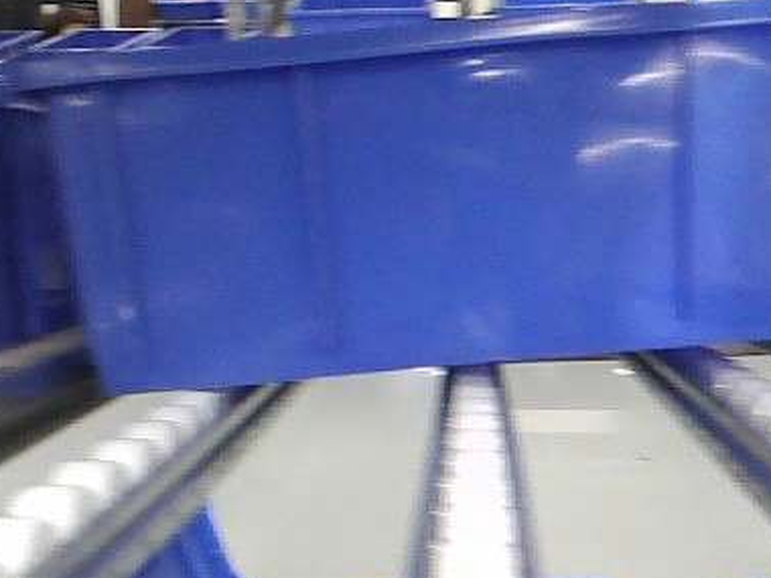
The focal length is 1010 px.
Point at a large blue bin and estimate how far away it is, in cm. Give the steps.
Pixel: (638, 175)
Endpoints: (487, 22), (516, 357)
Apparent size = √((516 - 487)² + (357 - 22)²) = 336 px
True size ≈ 16.9 cm
Depth = focal length · true size / apparent size = 1010 · 16.9 / 336 = 50.8 cm
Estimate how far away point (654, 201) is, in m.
0.521
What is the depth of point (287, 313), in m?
0.538
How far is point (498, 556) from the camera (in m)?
0.325
